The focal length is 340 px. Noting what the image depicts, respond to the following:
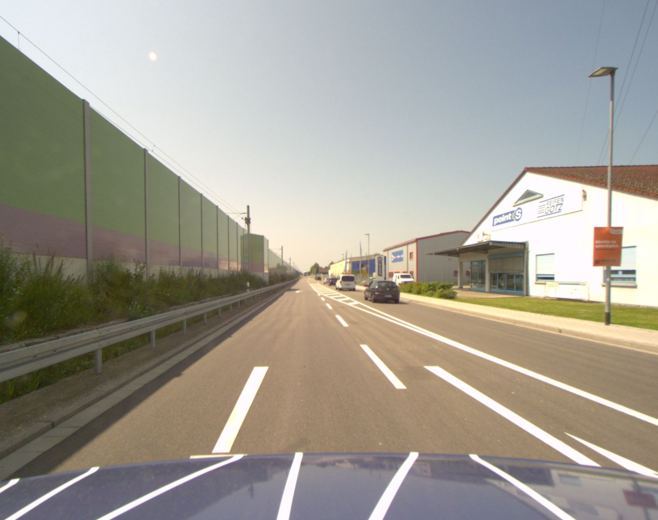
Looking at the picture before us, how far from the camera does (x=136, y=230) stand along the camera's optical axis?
1225 centimetres

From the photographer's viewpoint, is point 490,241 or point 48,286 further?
point 490,241

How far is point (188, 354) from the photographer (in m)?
7.52

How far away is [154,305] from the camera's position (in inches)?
442

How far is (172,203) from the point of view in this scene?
52.2 feet

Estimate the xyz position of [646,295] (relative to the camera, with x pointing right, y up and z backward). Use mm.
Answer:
(13995, -1663, -16422)

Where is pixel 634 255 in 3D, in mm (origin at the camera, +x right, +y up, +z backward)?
(13994, 115, -17168)

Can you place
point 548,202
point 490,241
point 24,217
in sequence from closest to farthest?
point 24,217 < point 548,202 < point 490,241

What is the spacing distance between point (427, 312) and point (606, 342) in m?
7.90

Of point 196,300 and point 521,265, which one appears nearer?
point 196,300

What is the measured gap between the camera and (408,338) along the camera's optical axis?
31.2 feet

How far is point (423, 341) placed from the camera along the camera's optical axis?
9170mm

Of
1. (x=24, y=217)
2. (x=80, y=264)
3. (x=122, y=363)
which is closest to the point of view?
(x=122, y=363)

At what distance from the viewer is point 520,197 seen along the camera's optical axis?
1008 inches

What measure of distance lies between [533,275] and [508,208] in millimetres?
5679

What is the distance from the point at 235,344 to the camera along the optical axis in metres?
8.59

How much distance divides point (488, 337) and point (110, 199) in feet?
40.7

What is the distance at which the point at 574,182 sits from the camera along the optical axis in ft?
68.2

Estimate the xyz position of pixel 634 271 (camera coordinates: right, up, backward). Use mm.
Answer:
(13982, -609, -17116)

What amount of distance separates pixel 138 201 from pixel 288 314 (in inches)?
299

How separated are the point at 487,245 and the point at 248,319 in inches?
781

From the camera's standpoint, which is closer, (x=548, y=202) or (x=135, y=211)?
(x=135, y=211)

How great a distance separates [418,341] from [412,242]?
5078cm
